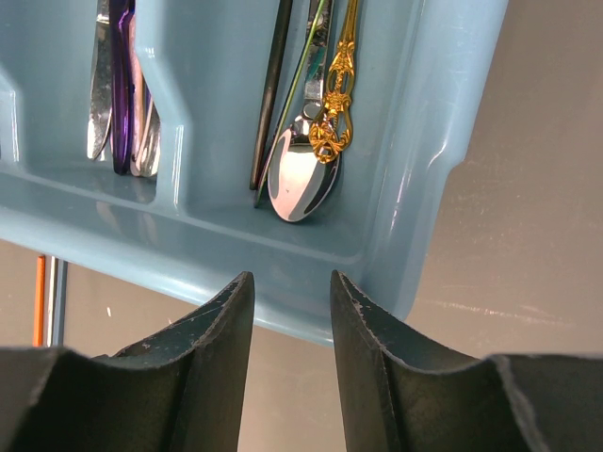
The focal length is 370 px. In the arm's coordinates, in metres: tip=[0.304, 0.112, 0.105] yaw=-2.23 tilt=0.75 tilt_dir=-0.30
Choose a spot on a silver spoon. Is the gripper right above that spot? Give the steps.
Silver spoon: at (300, 181)
Spot straight below the gripper: (315, 257)
Error right in the image ≈ -0.018 m
Error up in the image ≈ 0.035 m
Image right, in the arm's axes = (cos(yaw), sin(yaw)) = (cos(-2.23), sin(-2.23)) = (-0.612, -0.790)
Image up, in the arm's axes = (-sin(yaw), cos(yaw)) = (0.790, -0.612)
Move = error right × image right + error up × image up = -0.018 × (-0.612, -0.790) + 0.035 × (0.790, -0.612) = (0.039, -0.007) m
Goal = tip + move = (0.304, 0.112) + (0.039, -0.007) = (0.343, 0.105) m
Length of the move = √(0.039² + (-0.007)²) = 0.040 m
Lined up (within 0.02 m)? 0.040 ≥ 0.02, so no
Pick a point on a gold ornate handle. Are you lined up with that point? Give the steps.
Gold ornate handle: at (327, 143)
Spot straight below the gripper: (315, 257)
Error right in the image ≈ -0.004 m
Error up in the image ≈ 0.056 m
Image right, in the arm's axes = (cos(yaw), sin(yaw)) = (cos(-2.23), sin(-2.23)) = (-0.612, -0.790)
Image up, in the arm's axes = (-sin(yaw), cos(yaw)) = (0.790, -0.612)
Move = error right × image right + error up × image up = -0.004 × (-0.612, -0.790) + 0.056 × (0.790, -0.612) = (0.047, -0.031) m
Goal = tip + move = (0.304, 0.112) + (0.047, -0.031) = (0.351, 0.081) m
Length of the move = √(0.047² + (-0.031)²) = 0.056 m
Lined up (within 0.02 m)? 0.056 ≥ 0.02, so no
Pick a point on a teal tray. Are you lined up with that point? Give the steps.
Teal tray: at (176, 234)
Spot straight below the gripper: (315, 257)
Error right in the image ≈ -0.072 m
Error up in the image ≈ 0.008 m
Image right, in the arm's axes = (cos(yaw), sin(yaw)) = (cos(-2.23), sin(-2.23)) = (-0.612, -0.790)
Image up, in the arm's axes = (-sin(yaw), cos(yaw)) = (0.790, -0.612)
Move = error right × image right + error up × image up = -0.072 × (-0.612, -0.790) + 0.008 × (0.790, -0.612) = (0.050, 0.052) m
Goal = tip + move = (0.304, 0.112) + (0.050, 0.052) = (0.354, 0.164) m
Length of the move = √(0.050² + 0.052²) = 0.072 m
Lined up (within 0.02 m)? 0.072 ≥ 0.02, so no
